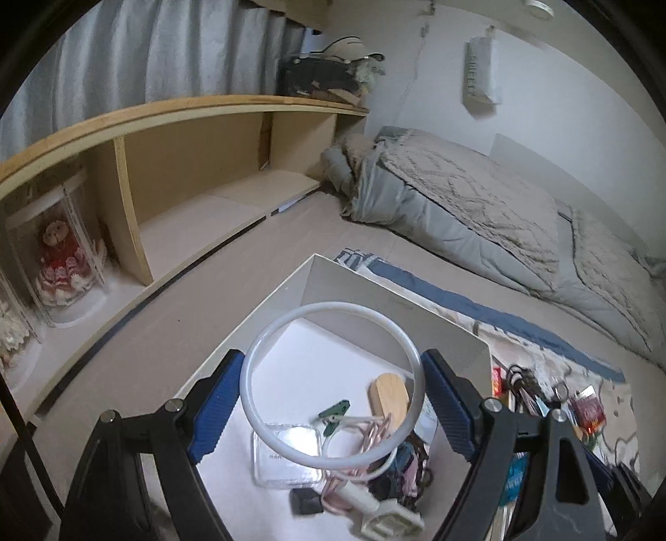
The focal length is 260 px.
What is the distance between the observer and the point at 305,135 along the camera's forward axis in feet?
2.555

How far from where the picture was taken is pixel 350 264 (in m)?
0.535

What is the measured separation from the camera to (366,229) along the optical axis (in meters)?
0.691

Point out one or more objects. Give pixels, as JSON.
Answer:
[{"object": "white ring", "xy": [333, 328]}]

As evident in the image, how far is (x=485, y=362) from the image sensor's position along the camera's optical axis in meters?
0.266

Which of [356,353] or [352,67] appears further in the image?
[352,67]

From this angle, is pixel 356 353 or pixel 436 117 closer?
pixel 356 353

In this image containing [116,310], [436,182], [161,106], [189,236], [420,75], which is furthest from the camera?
[420,75]

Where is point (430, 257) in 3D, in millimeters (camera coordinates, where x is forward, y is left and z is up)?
(659, -272, 75)

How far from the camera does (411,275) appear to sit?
1.762 feet

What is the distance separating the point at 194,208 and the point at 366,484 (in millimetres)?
675

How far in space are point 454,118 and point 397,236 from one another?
0.649 metres

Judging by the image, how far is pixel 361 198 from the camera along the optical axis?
0.657 m

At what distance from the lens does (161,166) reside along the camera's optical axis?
0.488 meters

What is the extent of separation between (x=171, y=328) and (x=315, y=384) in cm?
23.4

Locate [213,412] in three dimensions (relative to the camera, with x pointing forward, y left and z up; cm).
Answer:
(7.3, 4.0, -4.4)

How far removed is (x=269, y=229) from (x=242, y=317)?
0.279 m

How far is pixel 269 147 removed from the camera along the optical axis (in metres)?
0.866
